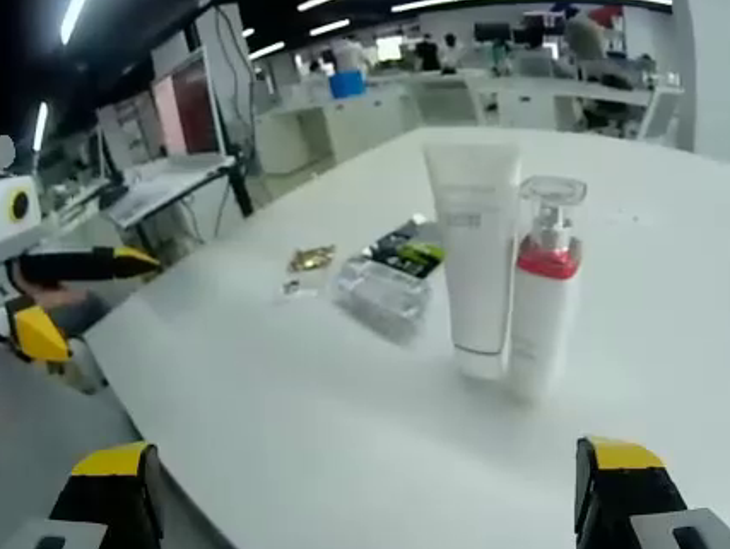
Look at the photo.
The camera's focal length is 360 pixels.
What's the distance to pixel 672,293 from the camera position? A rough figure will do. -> About 30 cm.
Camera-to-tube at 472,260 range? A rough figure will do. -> About 23 cm.
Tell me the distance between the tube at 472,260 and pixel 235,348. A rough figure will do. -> About 28 cm.
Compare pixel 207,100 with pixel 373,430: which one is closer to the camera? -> Pixel 373,430.
